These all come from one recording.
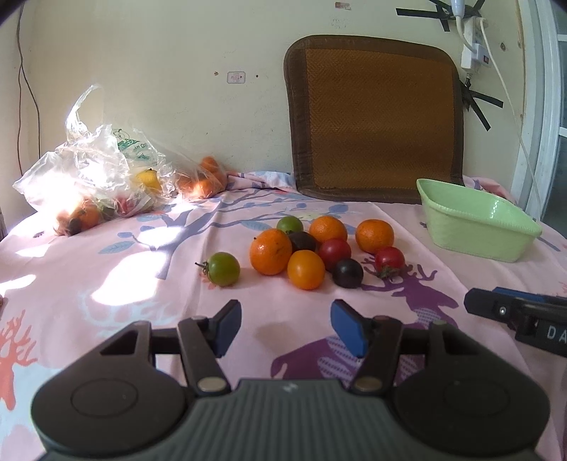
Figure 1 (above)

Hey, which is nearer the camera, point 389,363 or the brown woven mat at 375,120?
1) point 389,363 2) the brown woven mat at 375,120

1) point 389,363

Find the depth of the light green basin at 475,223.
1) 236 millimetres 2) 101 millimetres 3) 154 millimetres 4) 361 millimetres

1) 236 millimetres

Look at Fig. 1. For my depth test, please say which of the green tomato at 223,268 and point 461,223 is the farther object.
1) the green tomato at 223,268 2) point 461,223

2) point 461,223

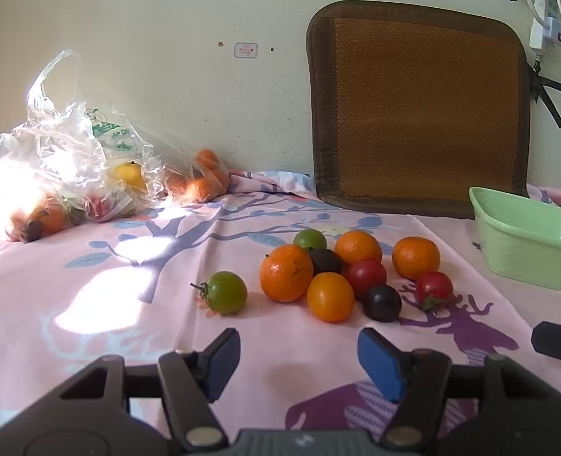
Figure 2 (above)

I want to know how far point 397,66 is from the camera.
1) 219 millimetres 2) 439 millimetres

2) 439 millimetres

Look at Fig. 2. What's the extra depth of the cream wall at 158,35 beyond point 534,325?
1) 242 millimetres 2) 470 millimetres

1) 242 millimetres

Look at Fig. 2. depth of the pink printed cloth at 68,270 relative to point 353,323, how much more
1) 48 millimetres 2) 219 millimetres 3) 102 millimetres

1) 48 millimetres

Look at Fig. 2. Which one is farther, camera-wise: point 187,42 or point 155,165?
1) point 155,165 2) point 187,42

2) point 187,42

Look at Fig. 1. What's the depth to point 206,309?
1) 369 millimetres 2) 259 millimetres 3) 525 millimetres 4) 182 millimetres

4) 182 millimetres

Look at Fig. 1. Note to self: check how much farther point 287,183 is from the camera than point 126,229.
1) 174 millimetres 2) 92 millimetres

1) 174 millimetres

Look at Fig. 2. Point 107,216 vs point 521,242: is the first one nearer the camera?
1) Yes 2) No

2) No

